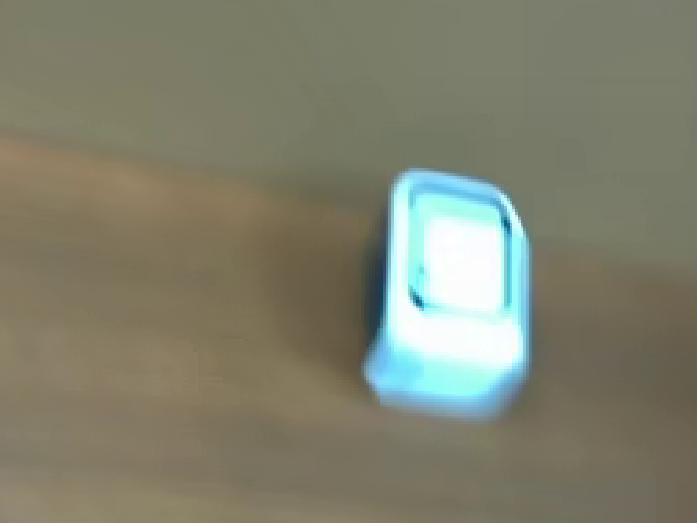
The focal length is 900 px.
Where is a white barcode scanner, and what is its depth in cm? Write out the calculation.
Location: (447, 364)
Endpoints: (443, 413), (457, 177)
Size in the image = sqrt((457 - 443)^2 + (413 - 177)^2) = 236 px
Real size ≈ 15.2 cm
Depth = focal length * real size / size in the image = 900 * 15.2 / 236 = 58.0 cm
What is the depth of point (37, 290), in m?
0.553
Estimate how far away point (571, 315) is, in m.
0.662
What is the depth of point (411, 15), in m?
0.526
